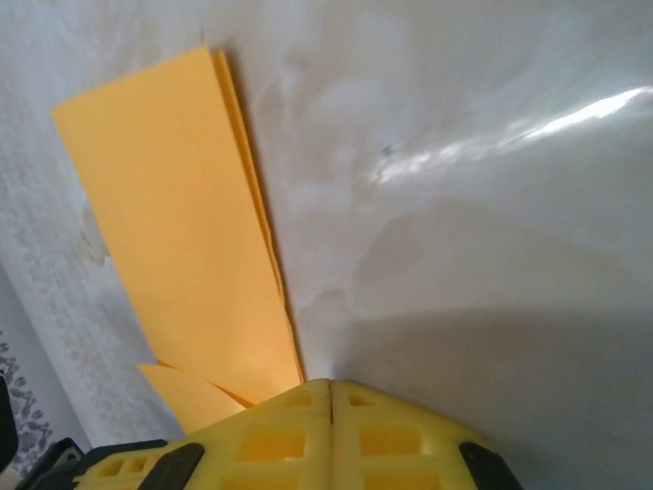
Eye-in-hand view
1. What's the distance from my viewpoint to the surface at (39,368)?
624 millimeters
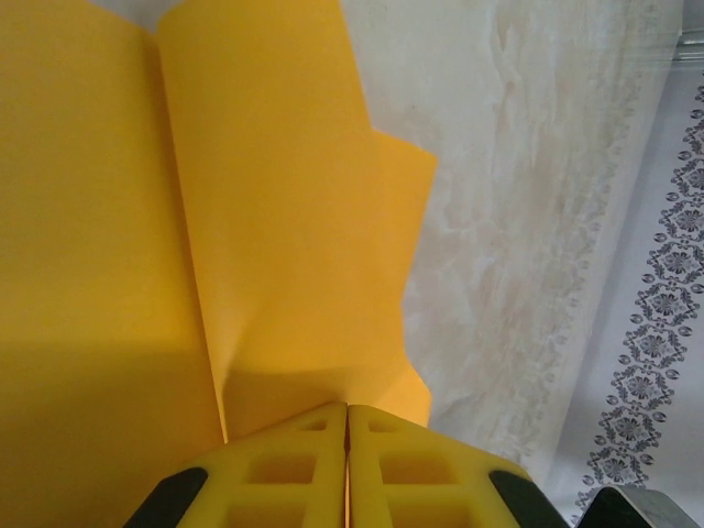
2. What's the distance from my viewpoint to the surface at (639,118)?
455 millimeters
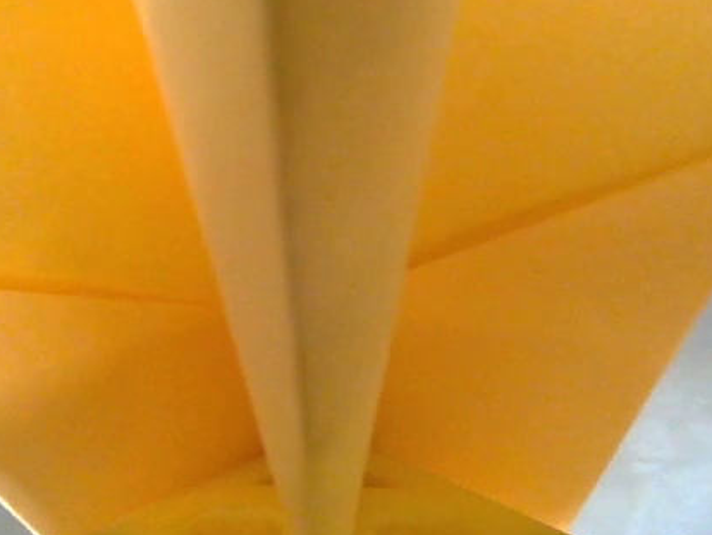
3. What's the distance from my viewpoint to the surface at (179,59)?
69 millimeters
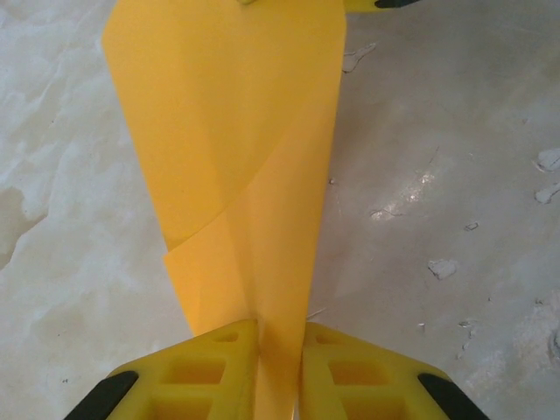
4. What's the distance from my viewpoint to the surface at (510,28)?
112 millimeters
